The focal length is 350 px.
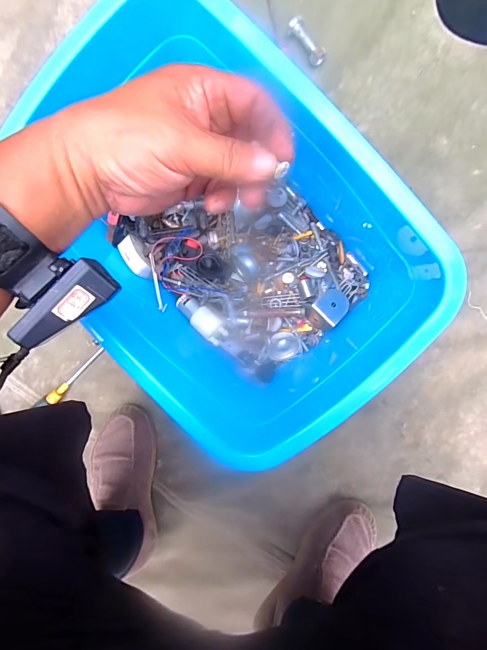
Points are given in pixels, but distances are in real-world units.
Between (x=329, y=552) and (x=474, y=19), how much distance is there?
0.605 m

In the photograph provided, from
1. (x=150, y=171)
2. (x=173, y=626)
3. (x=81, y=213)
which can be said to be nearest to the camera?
(x=150, y=171)

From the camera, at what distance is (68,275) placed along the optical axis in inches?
8.68

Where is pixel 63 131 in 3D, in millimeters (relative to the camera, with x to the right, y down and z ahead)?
(-99, -107, 193)

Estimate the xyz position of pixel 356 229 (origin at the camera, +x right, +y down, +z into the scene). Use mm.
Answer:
(151, -128, 469)

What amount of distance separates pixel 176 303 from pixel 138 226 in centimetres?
10.8

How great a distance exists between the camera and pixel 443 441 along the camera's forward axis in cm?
50.0

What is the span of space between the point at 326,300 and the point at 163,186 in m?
0.303

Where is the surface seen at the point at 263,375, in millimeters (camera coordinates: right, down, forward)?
(28, 73, 501)

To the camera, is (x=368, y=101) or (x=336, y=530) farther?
(x=336, y=530)

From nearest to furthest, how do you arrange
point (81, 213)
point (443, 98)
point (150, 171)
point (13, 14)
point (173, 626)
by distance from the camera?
point (150, 171) < point (81, 213) < point (173, 626) < point (443, 98) < point (13, 14)

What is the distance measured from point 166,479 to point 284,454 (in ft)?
0.664

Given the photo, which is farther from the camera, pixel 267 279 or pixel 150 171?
pixel 267 279

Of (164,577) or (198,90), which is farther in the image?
(164,577)

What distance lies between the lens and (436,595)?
0.240m

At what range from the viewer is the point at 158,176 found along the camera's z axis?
204mm

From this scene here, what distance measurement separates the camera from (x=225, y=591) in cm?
58.8

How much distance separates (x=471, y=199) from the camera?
457 mm

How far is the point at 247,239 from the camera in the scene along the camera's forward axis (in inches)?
19.42

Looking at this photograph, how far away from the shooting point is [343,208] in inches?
18.56

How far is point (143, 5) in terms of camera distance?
0.289m

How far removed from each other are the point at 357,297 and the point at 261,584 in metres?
0.482

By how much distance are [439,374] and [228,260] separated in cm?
33.8
